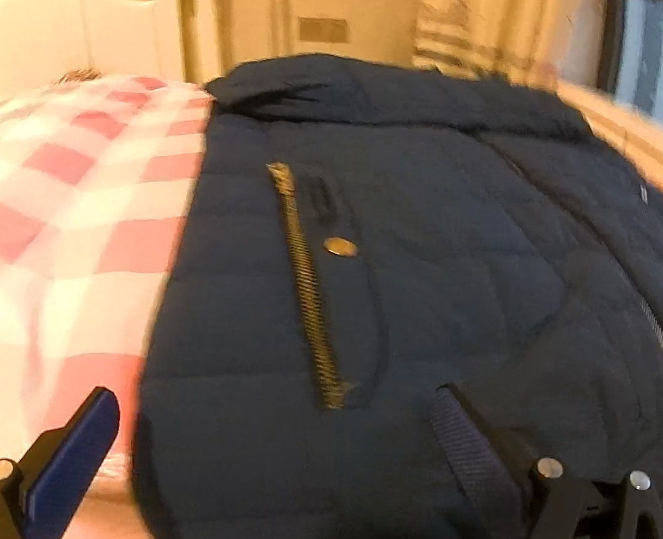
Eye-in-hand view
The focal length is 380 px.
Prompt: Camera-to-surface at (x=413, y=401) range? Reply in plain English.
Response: Roughly 0.130 m from the viewpoint.

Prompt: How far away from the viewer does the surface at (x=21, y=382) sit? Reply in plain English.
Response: 0.119 m.

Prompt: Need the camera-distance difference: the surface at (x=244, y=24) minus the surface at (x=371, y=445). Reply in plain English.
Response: by 0.945 m

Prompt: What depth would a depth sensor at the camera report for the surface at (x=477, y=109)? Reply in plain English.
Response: About 0.380 m.

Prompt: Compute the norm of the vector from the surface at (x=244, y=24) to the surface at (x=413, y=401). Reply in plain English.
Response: I get 1.320 m.

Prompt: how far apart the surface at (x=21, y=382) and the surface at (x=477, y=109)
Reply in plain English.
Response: Around 0.464 m, point to point.

